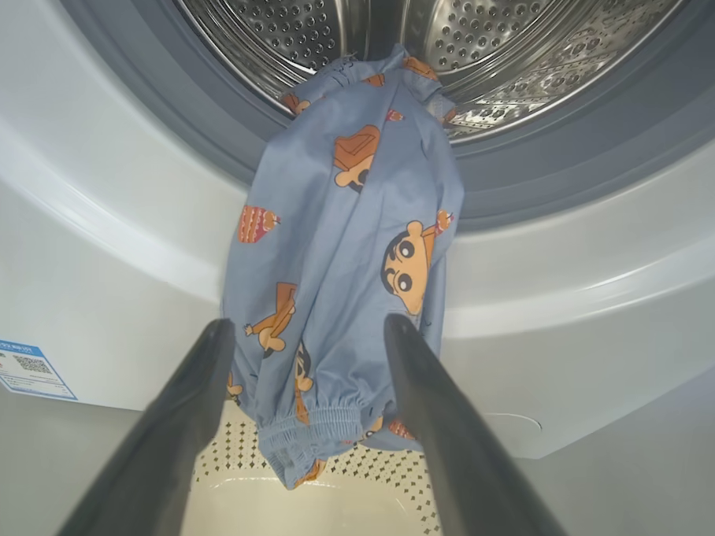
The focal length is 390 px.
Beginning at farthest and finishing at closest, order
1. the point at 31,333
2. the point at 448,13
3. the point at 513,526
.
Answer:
1. the point at 448,13
2. the point at 31,333
3. the point at 513,526

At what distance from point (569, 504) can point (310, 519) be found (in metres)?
0.29

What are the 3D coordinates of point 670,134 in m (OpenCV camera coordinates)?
(0.147, -0.063, 0.192)

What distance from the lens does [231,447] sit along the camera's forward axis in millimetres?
377

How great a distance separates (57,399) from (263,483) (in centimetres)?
23.1

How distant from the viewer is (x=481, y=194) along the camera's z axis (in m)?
0.21

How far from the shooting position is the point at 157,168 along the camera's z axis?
196 millimetres

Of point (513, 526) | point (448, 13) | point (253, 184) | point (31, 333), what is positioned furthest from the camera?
point (448, 13)

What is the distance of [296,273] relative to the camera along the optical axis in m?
0.20

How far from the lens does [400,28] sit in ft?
1.55

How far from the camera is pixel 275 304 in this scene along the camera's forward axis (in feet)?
0.67

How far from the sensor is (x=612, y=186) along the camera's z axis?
0.695 feet

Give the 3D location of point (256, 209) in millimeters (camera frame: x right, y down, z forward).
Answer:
(-52, -30, 194)

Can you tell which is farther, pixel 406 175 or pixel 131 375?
pixel 131 375

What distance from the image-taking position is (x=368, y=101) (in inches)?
9.20

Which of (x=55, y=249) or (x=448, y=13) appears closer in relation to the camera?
(x=55, y=249)

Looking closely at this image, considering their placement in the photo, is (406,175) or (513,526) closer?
(513,526)

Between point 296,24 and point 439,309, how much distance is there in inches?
17.46

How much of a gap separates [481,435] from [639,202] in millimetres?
211

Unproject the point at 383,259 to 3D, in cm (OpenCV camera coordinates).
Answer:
(1.3, -0.4, 19.6)

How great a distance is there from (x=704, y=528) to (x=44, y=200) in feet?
2.37

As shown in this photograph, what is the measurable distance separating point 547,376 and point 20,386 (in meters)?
0.47

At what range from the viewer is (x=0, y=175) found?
0.17 metres
